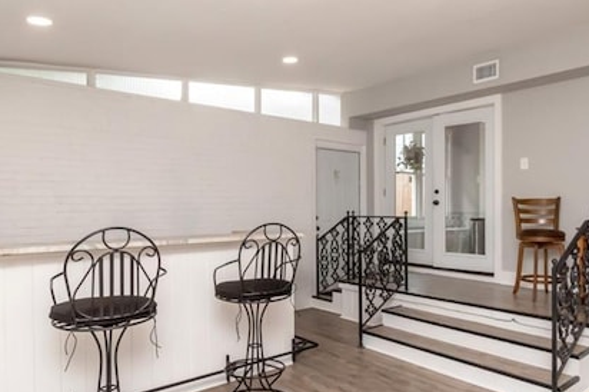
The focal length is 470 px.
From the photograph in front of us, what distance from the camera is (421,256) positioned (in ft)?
19.6

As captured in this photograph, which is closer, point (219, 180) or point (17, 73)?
point (17, 73)

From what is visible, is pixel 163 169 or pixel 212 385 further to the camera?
pixel 163 169

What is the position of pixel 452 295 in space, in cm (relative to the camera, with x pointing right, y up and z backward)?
(151, -94, -435)

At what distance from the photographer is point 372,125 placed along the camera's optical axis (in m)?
6.60

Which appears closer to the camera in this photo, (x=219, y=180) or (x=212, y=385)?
(x=212, y=385)

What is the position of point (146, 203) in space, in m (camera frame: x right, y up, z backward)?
(-1.50, -0.08, -5.00)

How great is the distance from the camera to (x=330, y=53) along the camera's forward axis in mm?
4543

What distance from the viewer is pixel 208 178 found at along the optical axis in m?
5.41

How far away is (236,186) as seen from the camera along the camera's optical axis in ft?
18.4

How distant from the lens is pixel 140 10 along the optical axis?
11.3ft

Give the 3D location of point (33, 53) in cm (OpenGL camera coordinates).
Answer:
(-228, 126, -437)

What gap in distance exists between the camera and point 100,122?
15.6 ft

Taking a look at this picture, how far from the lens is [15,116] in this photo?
14.3ft

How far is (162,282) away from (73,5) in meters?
1.99

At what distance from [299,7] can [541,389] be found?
10.3ft

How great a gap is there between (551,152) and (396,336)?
95.7 inches

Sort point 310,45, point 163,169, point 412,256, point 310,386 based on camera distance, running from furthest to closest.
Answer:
point 412,256 > point 163,169 > point 310,45 > point 310,386

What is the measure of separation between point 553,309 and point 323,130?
3925mm

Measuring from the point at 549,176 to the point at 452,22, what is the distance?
78.5 inches

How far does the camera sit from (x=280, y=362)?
12.8 feet

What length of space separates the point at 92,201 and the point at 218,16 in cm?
224

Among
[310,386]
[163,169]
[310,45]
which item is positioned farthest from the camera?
[163,169]
